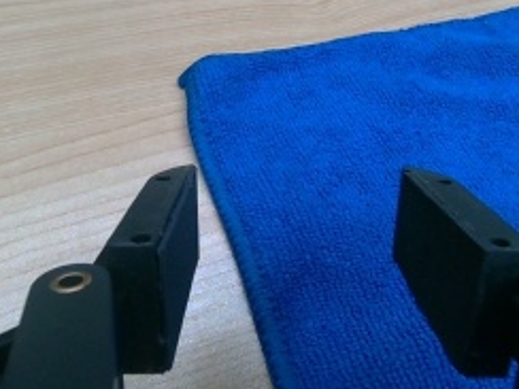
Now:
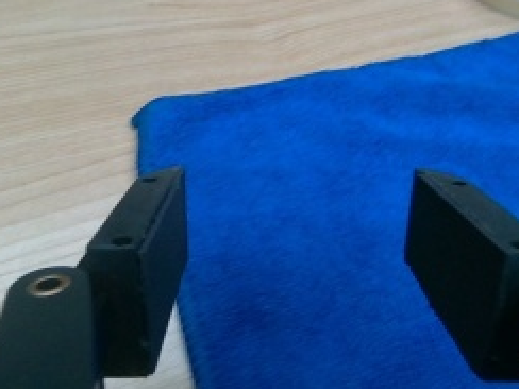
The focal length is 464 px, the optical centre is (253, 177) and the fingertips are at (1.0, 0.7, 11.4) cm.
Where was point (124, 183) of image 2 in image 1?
[172, 141]
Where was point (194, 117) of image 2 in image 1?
[243, 76]
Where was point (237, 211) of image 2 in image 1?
[292, 167]
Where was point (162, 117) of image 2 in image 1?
[212, 75]
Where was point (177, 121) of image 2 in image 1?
[226, 79]
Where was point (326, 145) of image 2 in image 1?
[379, 104]
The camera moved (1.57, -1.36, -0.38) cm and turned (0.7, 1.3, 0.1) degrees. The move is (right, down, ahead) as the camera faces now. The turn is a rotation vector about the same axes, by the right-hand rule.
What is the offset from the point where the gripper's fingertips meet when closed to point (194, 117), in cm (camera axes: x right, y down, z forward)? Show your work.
Same point in image 1: (243, 76)
Lens distortion: small
Corrected for the turn = (243, 76) rotated by (-0.7, -1.3, -0.1) degrees = (232, 82)
Parallax in x = 232 - 194 = 38 px
Pixels from centre = 232 - 253 = -21 px
Depth = (focal length * move right - pixels from centre * move ahead) / parallax = (464 * 1.57 - (-21) * (-0.38)) / 38 = (728.48 - 7.98) / 38 = 720.5 / 38 = 19.0 cm
Right of the camera = (x - centre x) * depth / focal length = (194 - 253) * 19.0 / 464 = -2.4 cm
Down from the camera = (y - centre y) * depth / focal length = (117 - 177) * 19.0 / 464 = -2.5 cm
From the fingertips = (right, down, depth) - fingertips = (-2.4, -2.5, 19.0) - (1.0, 0.7, 11.4) = (-3.4, -3.2, 7.6) cm
Would the fingertips close on that exact spot? no
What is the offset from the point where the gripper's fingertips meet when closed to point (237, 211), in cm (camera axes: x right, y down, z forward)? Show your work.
Same point in image 1: (292, 167)
Lens distortion: small
Corrected for the turn = (292, 167) rotated by (-0.7, -1.3, -0.1) degrees = (281, 173)
Parallax in x = 281 - 237 = 44 px
Pixels from centre = 281 - 253 = 28 px
Depth = (focal length * move right - pixels from centre * move ahead) / parallax = (464 * 1.57 - 28 * (-0.38)) / 44 = (728.48 - (-10.64)) / 44 = 739.12 / 44 = 16.8 cm
Right of the camera = (x - centre x) * depth / focal length = (237 - 253) * 16.8 / 464 = -0.6 cm
Down from the camera = (y - centre y) * depth / focal length = (211 - 177) * 16.8 / 464 = 1.2 cm
From the fingertips = (right, down, depth) - fingertips = (-0.6, 1.2, 16.8) - (1.0, 0.7, 11.4) = (-1.6, 0.5, 5.4) cm
Would the fingertips close on that exact spot? no
